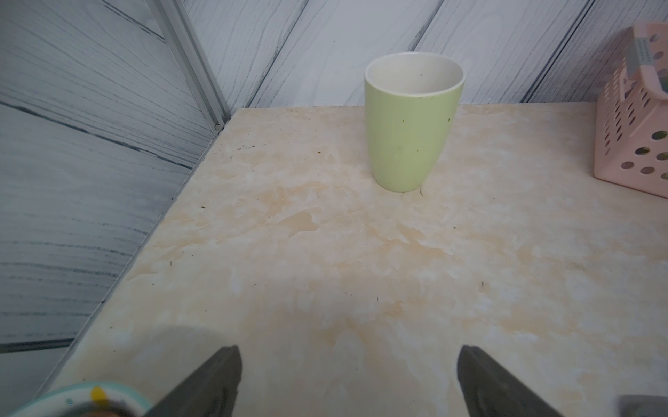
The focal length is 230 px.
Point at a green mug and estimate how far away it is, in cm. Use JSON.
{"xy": [414, 83], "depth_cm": 21.6}
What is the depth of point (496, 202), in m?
0.232
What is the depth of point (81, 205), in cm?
22.8
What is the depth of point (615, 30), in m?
0.292
